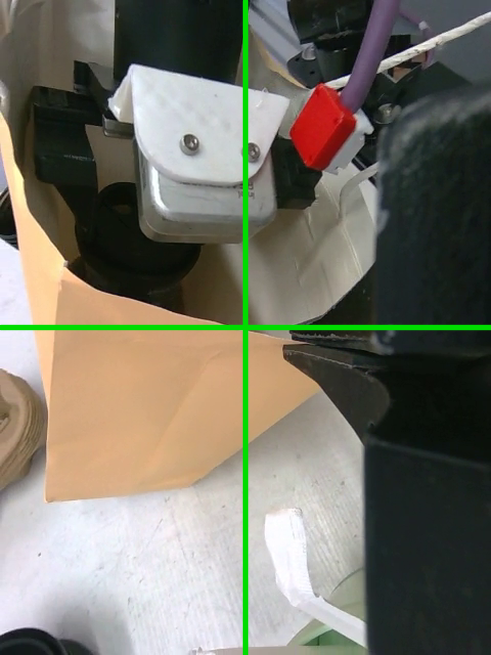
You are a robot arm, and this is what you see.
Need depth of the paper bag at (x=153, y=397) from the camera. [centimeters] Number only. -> 15.4
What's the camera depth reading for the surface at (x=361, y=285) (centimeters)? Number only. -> 8.1
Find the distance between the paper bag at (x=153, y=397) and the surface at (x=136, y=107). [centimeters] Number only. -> 9.8
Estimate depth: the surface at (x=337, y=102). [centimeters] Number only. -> 11.9
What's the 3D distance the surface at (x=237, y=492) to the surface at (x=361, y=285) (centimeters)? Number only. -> 29.1
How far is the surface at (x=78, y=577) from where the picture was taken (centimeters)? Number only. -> 34.7
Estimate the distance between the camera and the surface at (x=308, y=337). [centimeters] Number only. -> 11.9
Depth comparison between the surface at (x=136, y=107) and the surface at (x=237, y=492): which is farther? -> surface at (x=237, y=492)
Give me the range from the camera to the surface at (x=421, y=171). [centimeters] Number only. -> 3.1
